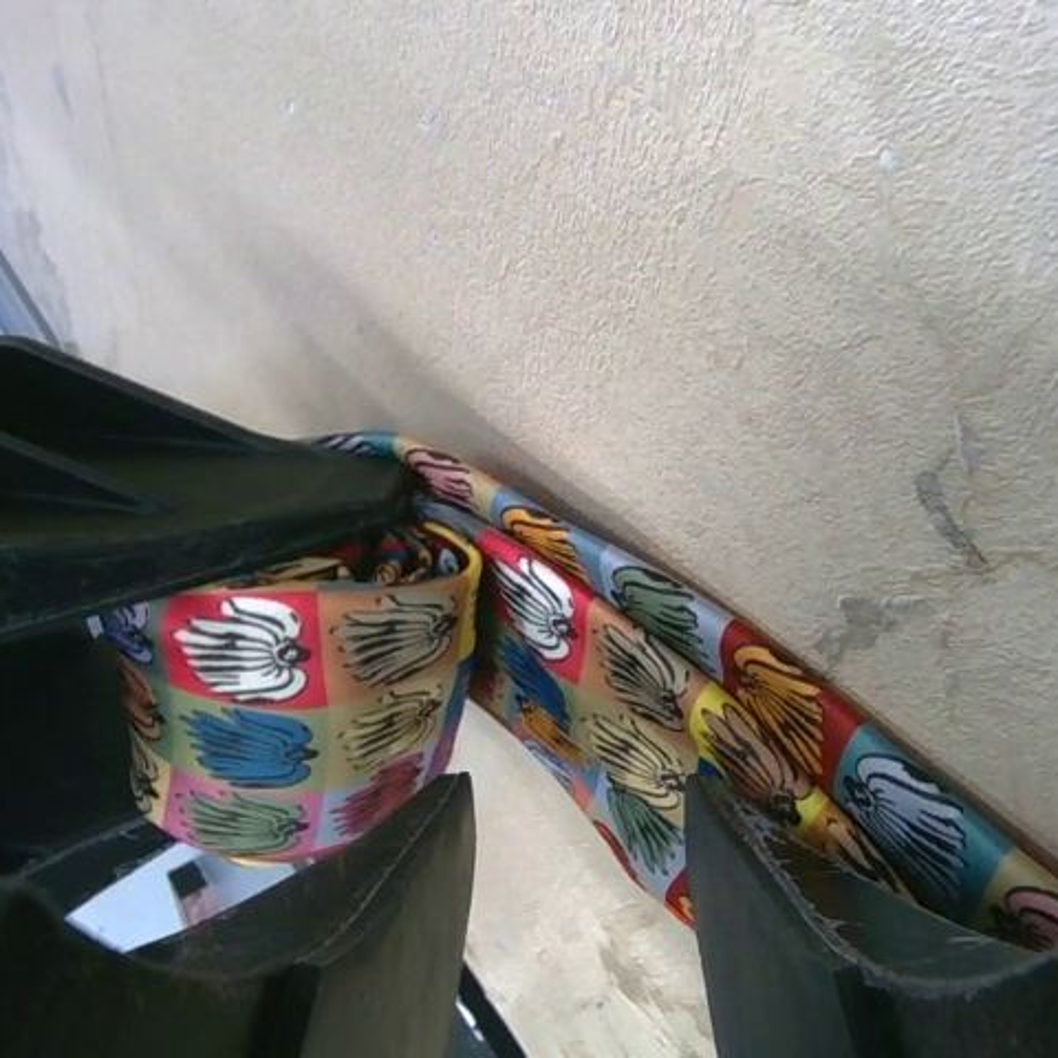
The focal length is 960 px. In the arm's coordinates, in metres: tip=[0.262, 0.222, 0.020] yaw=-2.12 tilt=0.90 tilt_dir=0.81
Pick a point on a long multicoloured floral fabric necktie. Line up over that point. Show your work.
Long multicoloured floral fabric necktie: at (305, 666)
Spot straight below the gripper: (630, 744)
Gap right in the image ≈ -0.034 m
Gap up in the image ≈ 0.015 m
Image right, in the arm's axes = (cos(yaw), sin(yaw)) = (cos(-2.12), sin(-2.12)) = (-0.522, -0.853)
Image up, in the arm's axes = (-sin(yaw), cos(yaw)) = (0.853, -0.522)
Move = gap right · image right + gap up · image up = -0.034 · (-0.522, -0.853) + 0.015 · (0.853, -0.522) = (0.031, 0.021) m
Target = tip + move = (0.262, 0.222) + (0.031, 0.021) = (0.293, 0.243) m
Distance to move = √(0.031² + 0.021²) = 0.037 m
Lined up before the move (within 0.02 m)? 0.037 ≥ 0.02, so no
